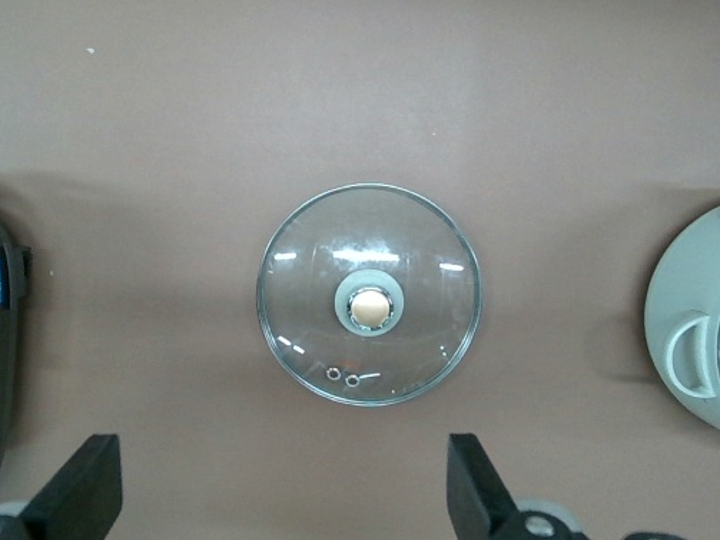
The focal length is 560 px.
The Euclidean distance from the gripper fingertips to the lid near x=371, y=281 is 40.6cm.
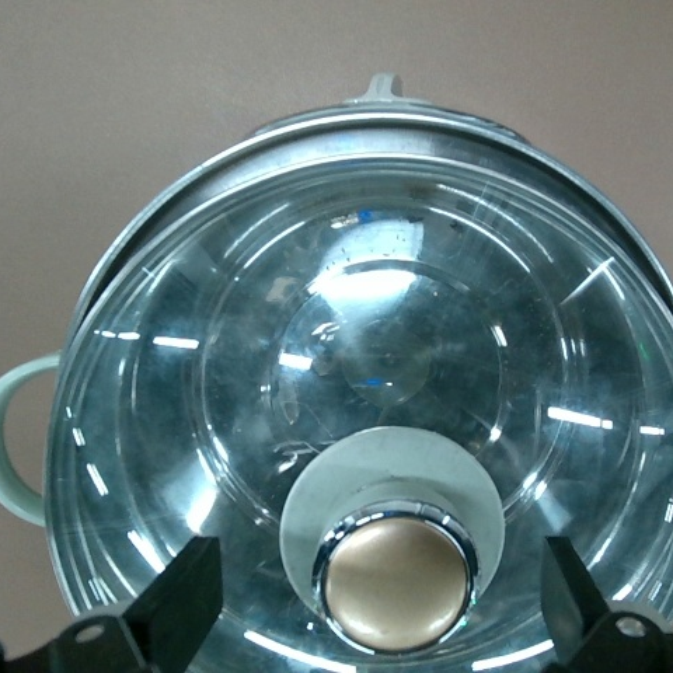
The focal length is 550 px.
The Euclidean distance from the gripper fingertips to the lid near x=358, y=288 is 9.0cm.
